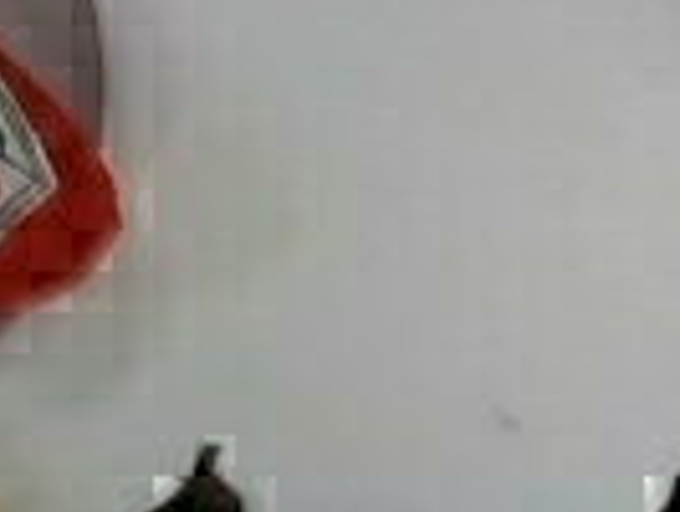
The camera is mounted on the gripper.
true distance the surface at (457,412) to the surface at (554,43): 0.136 m
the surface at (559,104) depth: 0.576 m
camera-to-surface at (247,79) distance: 0.559 m
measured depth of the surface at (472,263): 0.570 m
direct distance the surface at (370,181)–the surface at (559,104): 0.073 m
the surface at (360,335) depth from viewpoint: 0.564 m
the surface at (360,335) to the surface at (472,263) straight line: 0.048 m
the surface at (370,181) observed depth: 0.565 m
